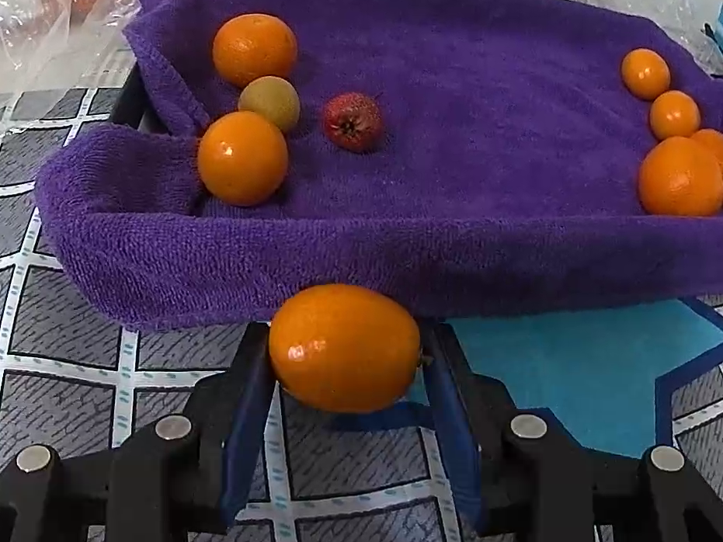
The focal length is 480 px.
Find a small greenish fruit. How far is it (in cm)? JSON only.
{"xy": [272, 98], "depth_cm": 18.0}
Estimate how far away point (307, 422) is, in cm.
12.1
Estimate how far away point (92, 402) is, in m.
0.113
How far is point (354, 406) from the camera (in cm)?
10.2
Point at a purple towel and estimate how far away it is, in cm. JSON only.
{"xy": [496, 196], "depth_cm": 18.1}
